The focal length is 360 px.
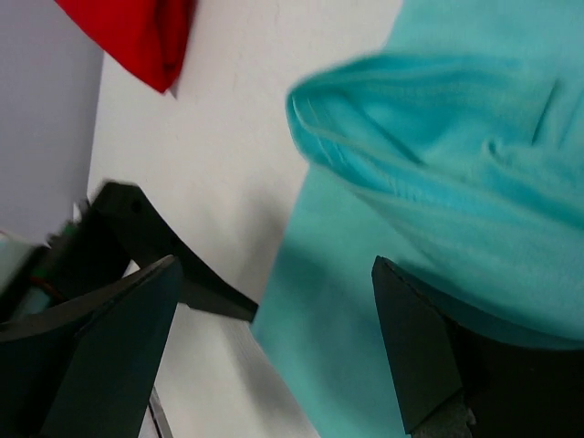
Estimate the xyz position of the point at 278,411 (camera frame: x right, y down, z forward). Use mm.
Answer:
(-10, 136, 258)

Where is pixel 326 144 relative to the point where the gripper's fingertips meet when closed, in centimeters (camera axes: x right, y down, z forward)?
(2.3, -5.5, 2.4)

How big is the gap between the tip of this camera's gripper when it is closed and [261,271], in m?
0.12

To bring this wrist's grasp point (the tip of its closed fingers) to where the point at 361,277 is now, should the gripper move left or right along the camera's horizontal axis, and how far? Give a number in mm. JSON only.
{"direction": "right", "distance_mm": 41}

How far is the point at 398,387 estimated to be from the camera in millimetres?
116

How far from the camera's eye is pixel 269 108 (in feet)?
0.81

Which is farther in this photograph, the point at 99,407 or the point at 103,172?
the point at 103,172

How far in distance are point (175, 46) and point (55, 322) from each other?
0.32 meters

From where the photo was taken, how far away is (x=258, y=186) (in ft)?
0.86

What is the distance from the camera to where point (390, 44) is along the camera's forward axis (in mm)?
165

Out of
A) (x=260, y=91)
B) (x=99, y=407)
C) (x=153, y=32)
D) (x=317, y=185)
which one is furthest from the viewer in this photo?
(x=153, y=32)

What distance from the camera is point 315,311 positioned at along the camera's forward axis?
0.20 m

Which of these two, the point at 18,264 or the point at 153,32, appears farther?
the point at 153,32

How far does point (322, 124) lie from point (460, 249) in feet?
0.28

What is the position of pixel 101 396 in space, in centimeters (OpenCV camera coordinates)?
(-4.7, 4.2, 8.7)

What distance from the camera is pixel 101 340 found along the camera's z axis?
0.09 metres

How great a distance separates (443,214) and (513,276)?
0.104 feet

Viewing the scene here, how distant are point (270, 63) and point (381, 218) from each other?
144mm

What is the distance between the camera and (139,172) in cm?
45.3

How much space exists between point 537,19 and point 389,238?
0.10 metres

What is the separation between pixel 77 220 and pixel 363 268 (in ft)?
0.46

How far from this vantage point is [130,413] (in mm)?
103

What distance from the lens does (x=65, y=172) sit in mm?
668

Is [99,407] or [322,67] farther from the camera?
[322,67]

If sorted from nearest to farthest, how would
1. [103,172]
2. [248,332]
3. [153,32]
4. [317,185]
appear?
[317,185] → [248,332] → [153,32] → [103,172]

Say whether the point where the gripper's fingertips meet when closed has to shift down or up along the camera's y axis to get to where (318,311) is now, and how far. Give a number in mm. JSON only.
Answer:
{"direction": "down", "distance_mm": 32}

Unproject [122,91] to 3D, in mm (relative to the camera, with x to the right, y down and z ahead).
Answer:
(-234, -183, 489)
